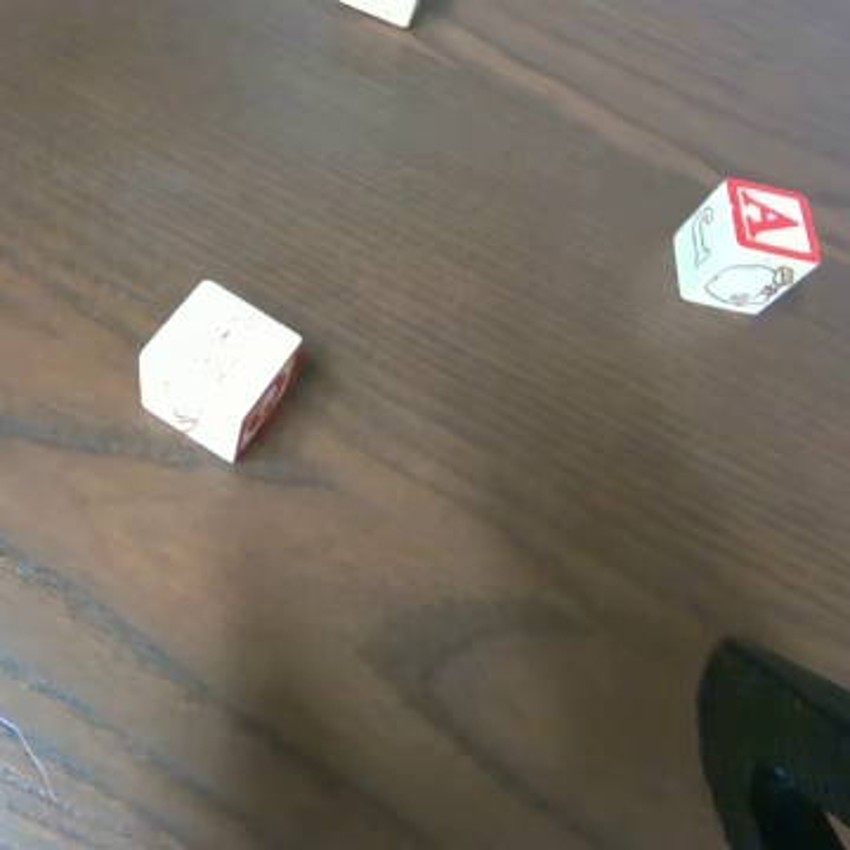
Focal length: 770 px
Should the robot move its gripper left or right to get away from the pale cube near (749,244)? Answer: left
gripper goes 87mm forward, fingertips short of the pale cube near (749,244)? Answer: yes
